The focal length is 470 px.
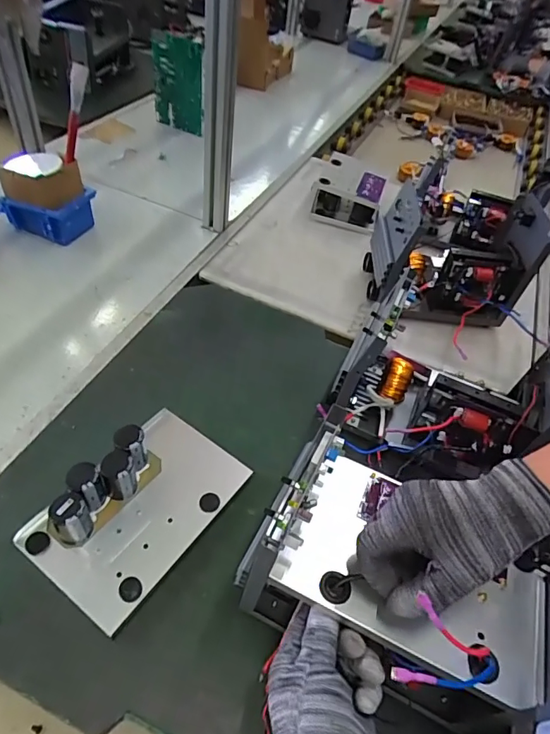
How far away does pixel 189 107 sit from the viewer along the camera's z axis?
3.949 feet

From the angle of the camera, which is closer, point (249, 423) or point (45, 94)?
point (249, 423)

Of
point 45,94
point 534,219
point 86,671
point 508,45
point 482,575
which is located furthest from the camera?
point 508,45

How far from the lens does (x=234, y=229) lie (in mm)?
956

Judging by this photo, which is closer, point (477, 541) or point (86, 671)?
point (477, 541)

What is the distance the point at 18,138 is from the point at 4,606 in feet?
3.091

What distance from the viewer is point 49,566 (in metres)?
0.479

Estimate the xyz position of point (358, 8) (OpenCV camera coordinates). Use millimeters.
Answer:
(392, -1676, 2183)

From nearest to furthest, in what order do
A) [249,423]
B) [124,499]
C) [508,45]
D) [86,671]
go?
[86,671] → [124,499] → [249,423] → [508,45]

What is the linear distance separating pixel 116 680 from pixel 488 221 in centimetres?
98.0

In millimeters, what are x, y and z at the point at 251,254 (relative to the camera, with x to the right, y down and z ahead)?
(-45, -219, 911)

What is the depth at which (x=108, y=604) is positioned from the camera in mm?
461

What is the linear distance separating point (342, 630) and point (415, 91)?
2014 millimetres

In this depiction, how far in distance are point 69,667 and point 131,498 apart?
6.48 inches

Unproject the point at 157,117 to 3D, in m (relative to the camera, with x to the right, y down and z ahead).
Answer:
(-0.311, -0.662, 1.238)

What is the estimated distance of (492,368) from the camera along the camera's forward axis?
0.819 metres

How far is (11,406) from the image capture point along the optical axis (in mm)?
621

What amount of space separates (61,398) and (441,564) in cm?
52.3

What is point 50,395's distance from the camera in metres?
0.642

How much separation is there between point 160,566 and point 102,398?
0.822 ft

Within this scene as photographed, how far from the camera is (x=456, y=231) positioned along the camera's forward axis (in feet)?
3.283

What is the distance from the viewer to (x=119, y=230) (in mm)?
879
